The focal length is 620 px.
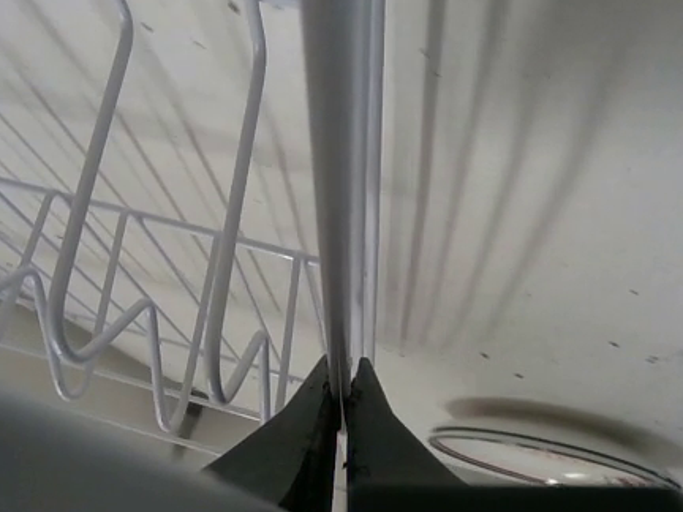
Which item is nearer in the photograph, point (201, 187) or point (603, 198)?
point (603, 198)

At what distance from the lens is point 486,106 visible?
161 millimetres

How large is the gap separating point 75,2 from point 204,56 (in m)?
0.04

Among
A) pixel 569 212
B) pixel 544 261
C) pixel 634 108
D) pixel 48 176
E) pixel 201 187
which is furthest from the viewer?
pixel 48 176

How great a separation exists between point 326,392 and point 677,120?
10.4cm

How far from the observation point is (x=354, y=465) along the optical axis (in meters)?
0.08

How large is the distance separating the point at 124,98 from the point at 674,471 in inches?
19.92

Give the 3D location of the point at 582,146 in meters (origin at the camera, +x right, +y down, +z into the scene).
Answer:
(0.064, -0.029, 0.163)

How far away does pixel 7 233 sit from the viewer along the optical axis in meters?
0.39

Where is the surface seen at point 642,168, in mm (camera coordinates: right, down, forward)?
(81, -23, 163)

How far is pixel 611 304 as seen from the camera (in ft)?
0.80

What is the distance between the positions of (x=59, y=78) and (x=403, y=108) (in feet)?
0.39

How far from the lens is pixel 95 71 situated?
7.94 inches

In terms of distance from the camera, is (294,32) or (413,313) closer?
(294,32)

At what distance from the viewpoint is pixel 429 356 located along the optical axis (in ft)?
1.26

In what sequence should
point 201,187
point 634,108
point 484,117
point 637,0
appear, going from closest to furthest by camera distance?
1. point 637,0
2. point 634,108
3. point 484,117
4. point 201,187

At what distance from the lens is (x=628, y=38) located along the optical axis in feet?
0.42

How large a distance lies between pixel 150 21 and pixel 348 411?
0.400 feet

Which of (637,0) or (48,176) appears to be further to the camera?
(48,176)

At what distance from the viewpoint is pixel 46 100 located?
22.8cm

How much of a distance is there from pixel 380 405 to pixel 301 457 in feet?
0.09

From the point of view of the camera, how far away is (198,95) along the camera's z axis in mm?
197

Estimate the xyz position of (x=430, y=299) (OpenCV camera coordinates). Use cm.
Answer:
(4.3, 2.1, 29.6)
